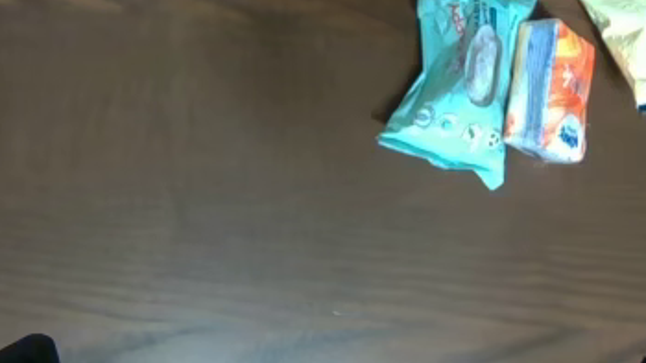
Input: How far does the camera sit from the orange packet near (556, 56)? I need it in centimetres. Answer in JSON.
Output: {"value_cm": 33.0}
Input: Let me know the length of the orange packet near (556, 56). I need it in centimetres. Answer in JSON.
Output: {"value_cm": 7.7}
